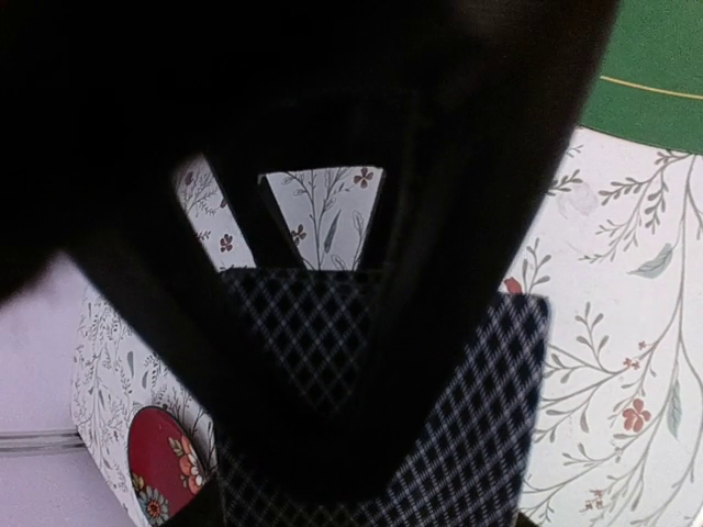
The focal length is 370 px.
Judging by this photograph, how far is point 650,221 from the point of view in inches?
5.81

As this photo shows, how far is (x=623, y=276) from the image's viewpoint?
0.500 ft

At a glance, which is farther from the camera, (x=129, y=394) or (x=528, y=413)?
(x=129, y=394)

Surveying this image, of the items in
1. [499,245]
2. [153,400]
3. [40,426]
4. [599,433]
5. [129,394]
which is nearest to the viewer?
[499,245]

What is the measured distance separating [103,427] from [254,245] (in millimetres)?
500

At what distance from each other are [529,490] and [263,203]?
191mm

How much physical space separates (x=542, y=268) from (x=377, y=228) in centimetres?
12.4

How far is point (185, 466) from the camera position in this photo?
0.944 feet

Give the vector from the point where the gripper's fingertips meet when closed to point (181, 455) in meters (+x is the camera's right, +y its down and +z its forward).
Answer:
(-0.155, 0.131, 0.198)

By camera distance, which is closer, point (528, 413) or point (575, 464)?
point (528, 413)

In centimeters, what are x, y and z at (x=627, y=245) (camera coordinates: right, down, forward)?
(14.1, -0.7, 15.3)

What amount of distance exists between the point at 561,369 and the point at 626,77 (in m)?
0.170

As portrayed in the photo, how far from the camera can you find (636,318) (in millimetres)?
145

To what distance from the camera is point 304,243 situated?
26.0cm

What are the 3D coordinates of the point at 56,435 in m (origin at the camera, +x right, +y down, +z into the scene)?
(-0.506, 0.306, 0.461)

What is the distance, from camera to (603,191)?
16.3 cm

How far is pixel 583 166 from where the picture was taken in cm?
17.0

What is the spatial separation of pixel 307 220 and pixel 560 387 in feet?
0.636

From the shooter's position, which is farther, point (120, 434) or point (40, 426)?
point (40, 426)

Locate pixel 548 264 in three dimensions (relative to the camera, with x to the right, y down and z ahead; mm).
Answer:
(103, 3, 175)

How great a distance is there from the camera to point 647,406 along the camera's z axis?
0.439 feet

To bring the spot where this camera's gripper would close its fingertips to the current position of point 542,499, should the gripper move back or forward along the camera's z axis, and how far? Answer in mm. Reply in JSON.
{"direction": "forward", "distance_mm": 58}

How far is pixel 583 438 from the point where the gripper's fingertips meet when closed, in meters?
0.136

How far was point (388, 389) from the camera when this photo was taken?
4.4 centimetres

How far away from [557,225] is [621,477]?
138 mm

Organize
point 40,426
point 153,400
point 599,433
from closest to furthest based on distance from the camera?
point 599,433 → point 153,400 → point 40,426

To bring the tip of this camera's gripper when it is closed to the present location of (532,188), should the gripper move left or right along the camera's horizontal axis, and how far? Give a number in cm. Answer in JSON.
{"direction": "right", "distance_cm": 1.7}
